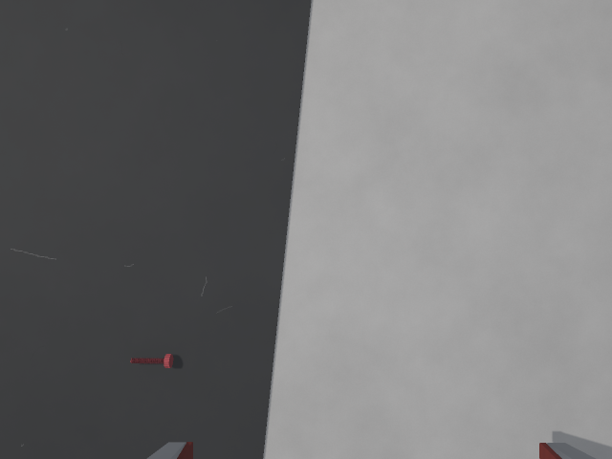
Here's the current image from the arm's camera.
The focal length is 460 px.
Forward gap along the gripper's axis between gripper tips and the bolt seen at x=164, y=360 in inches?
8.0 inches.
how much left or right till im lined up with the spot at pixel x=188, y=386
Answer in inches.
Left: 4.2 inches.
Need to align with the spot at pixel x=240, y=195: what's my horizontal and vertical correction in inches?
Left: 2.7 inches, then up: 3.1 inches.
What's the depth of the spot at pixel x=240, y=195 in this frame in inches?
13.0 inches.
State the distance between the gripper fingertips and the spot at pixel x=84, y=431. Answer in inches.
11.6 inches.
